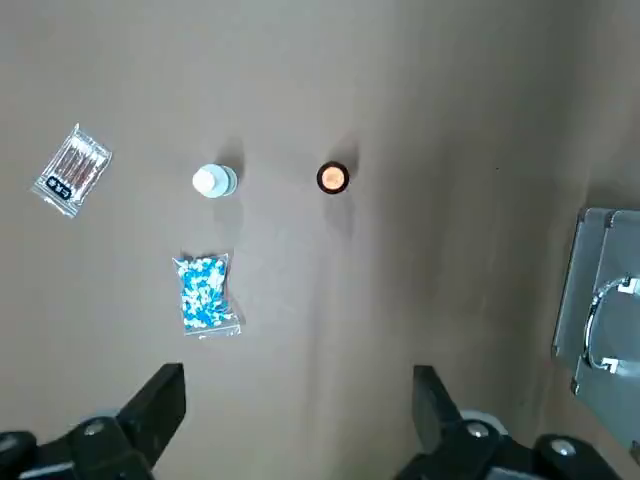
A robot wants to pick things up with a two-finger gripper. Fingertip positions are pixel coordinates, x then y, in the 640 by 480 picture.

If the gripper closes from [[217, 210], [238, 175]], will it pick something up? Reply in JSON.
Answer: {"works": false, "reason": "misses"}

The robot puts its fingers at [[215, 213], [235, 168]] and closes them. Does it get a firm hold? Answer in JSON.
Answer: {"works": false, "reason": "slips"}

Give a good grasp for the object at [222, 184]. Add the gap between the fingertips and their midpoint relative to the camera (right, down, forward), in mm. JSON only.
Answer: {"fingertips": [[212, 161], [212, 200]], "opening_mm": 53, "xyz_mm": [-150, -88, 532]}

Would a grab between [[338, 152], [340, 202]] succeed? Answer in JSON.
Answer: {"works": true}

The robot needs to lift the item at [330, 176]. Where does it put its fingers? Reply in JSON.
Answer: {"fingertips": [[315, 162], [350, 193]]}

